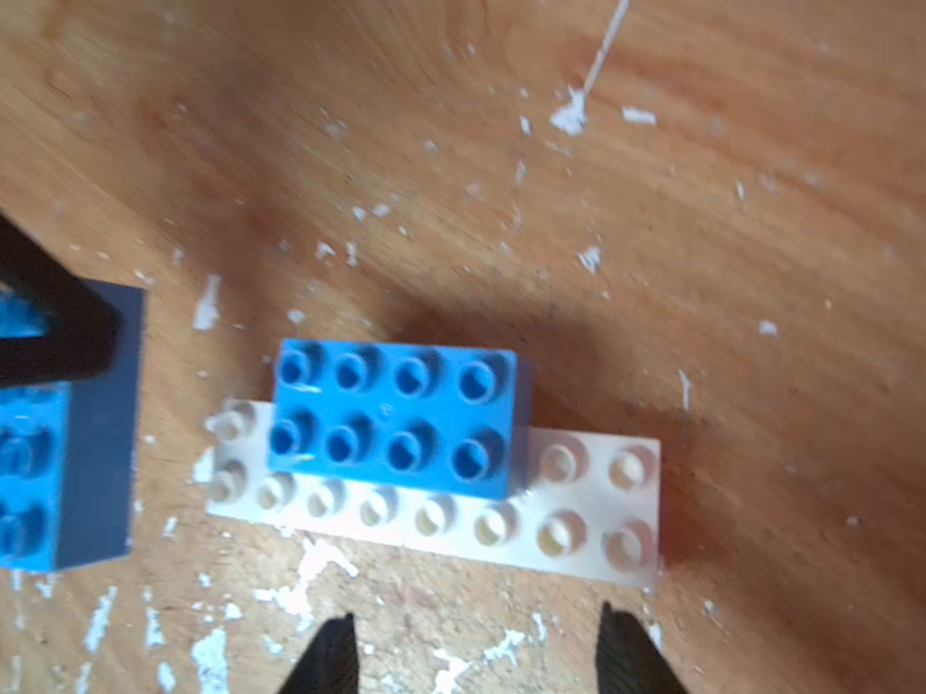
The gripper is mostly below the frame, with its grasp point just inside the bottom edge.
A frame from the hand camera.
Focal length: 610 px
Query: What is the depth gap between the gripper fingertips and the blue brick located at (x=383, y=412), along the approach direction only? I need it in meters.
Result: 0.060 m.
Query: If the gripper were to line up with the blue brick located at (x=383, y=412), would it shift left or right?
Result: Left.
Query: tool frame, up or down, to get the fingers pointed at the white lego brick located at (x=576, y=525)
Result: Down.
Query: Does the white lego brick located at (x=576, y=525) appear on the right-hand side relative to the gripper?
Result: Yes.
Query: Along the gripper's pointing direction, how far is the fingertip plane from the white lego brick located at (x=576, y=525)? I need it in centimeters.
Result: 4.9 cm.
